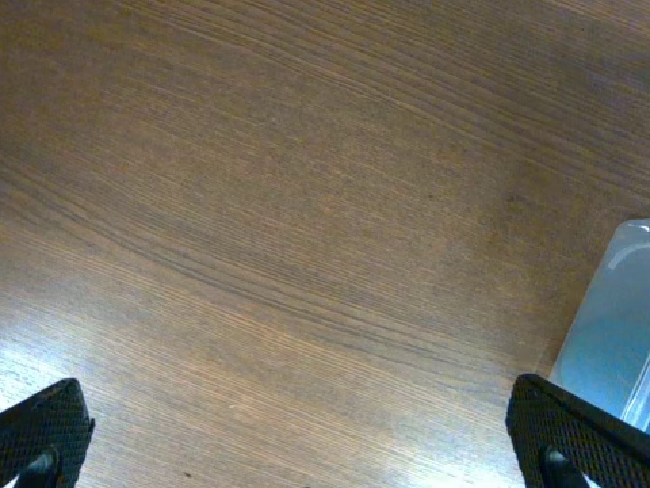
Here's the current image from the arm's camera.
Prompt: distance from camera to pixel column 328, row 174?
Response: I'd say 31.2 centimetres.

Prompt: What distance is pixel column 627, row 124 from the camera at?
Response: That's 31.2 centimetres.

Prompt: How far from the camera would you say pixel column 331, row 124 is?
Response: Somewhere near 31.0 centimetres.

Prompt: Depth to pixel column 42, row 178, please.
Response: It's 31.0 centimetres away.

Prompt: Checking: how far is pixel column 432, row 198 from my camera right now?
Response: Roughly 31.4 centimetres.

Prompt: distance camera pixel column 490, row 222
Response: The depth is 31.6 centimetres.

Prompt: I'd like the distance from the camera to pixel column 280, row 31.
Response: Around 30.5 centimetres.

